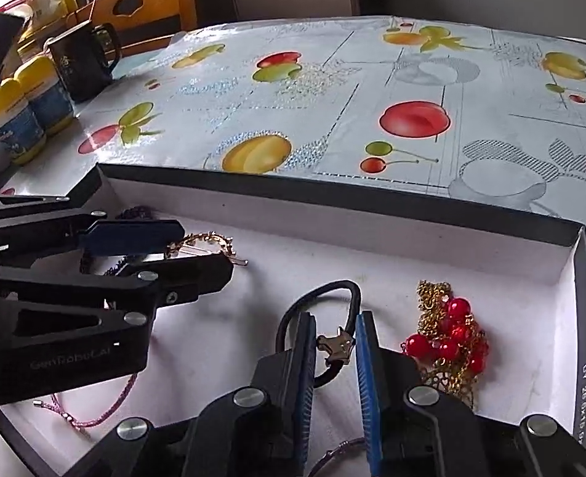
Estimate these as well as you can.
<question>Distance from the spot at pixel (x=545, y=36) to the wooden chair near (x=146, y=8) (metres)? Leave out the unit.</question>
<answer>0.753</answer>
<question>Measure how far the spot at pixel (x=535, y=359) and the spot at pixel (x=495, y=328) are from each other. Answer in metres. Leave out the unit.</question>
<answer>0.023</answer>
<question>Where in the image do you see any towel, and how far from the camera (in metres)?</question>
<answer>Not in frame.</answer>
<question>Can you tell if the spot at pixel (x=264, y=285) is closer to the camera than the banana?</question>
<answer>Not in view.</answer>
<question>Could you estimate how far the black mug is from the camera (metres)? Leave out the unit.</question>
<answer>0.467</answer>
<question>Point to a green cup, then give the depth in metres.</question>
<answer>Green cup not visible.</answer>
